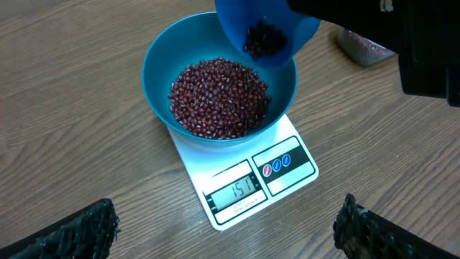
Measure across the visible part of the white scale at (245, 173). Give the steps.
Actual size: about 15.1 cm
Opposite edges: (192, 181), (297, 131)
Size in pixels = sqrt((297 - 192)^2 + (181 - 131)^2) = 116 px
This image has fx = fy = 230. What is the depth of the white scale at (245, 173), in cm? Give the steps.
Depth = focal length * actual size / size in pixels = 230 * 15.1 / 116 = 29.9 cm
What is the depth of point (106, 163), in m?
0.307
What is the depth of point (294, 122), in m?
0.341
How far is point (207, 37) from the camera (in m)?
0.302
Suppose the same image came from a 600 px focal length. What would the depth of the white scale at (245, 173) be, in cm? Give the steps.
Depth = focal length * actual size / size in pixels = 600 * 15.1 / 116 = 78.1 cm
